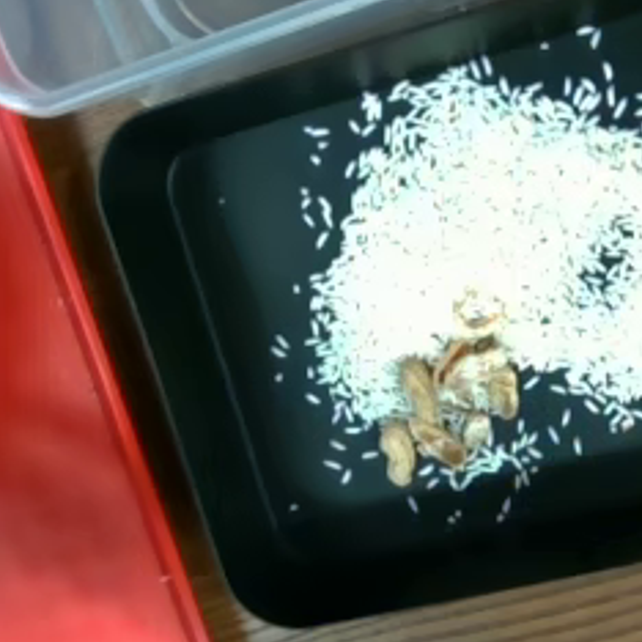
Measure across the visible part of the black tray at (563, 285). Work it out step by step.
Physical span ≈ 19.8 cm
Edges: (506, 2), (620, 564)
Span in the image = √((620 - 506)² + (564 - 2)²) = 573 px
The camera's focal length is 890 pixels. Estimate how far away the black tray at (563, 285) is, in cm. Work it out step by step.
Distance = focal length · physical span / span in the image = 890 · 19.8 / 573 = 30.8 cm
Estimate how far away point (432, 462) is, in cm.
34.0
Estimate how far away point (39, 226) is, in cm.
33.3
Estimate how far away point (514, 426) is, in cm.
33.2
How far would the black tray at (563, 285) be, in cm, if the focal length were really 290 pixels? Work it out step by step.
Distance = focal length · physical span / span in the image = 290 · 19.8 / 573 = 10.0 cm
